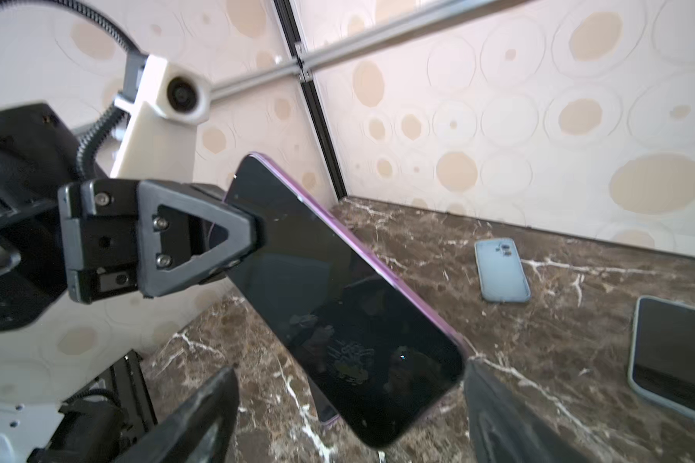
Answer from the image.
**Given the gripper's current pointing direction, how far ahead of the fingertips is the purple-edged phone at (370, 343)?
[A] 10 centimeters
[B] 2 centimeters
[C] 21 centimeters
[D] 5 centimeters**
[B]

**What's the left-right separation from the fingertips to the purple-edged phone at (370, 343)? No need to be exact.**
1 centimeter to the right

